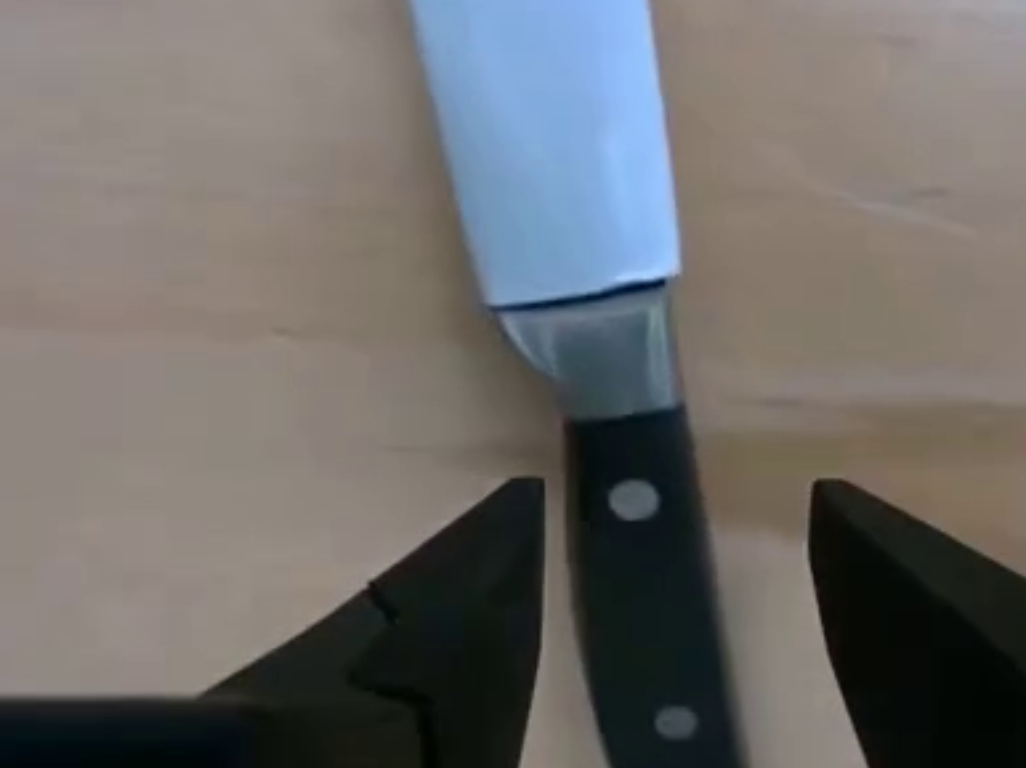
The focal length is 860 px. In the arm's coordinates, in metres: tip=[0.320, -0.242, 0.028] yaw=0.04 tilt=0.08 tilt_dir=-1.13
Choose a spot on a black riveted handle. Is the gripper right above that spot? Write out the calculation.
Black riveted handle: at (639, 641)
Going straight down, the gripper lands at: (673, 509)
Gap right in the picture: about -0.005 m
Gap up in the picture: about -0.019 m
Picture right, in the arm's axes = (cos(yaw), sin(yaw)) = (cos(0.04), sin(0.04)) = (0.999, 0.040)
Picture up, in the arm's axes = (-sin(yaw), cos(yaw)) = (-0.040, 0.999)
Move = gap right * picture right + gap up * picture up = -0.005 * (0.999, 0.040) + (-0.019) * (-0.040, 0.999) = (-0.004, -0.019) m
Target = tip + move = (0.320, -0.242) + (-0.004, -0.019) = (0.316, -0.261) m
Length of the move = sqrt((-0.004)^2 + (-0.019)^2) = 0.019 m
Lined up (within 0.02 m)? 0.019 < 0.02, so yes
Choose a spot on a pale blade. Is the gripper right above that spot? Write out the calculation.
Pale blade: at (535, 99)
Going straight down, the gripper lands at: (673, 509)
Gap right in the picture: about -0.017 m
Gap up in the picture: about 0.051 m
Picture right, in the arm's axes = (cos(yaw), sin(yaw)) = (cos(0.04), sin(0.04)) = (0.999, 0.040)
Picture up, in the arm's axes = (-sin(yaw), cos(yaw)) = (-0.040, 0.999)
Move = gap right * picture right + gap up * picture up = -0.017 * (0.999, 0.040) + 0.051 * (-0.040, 0.999) = (-0.019, 0.050) m
Target = tip + move = (0.320, -0.242) + (-0.019, 0.050) = (0.301, -0.192) m
Length of the move = sqrt((-0.019)^2 + 0.050^2) = 0.053 m
Lined up (within 0.02 m)? 0.053 >= 0.02, so no
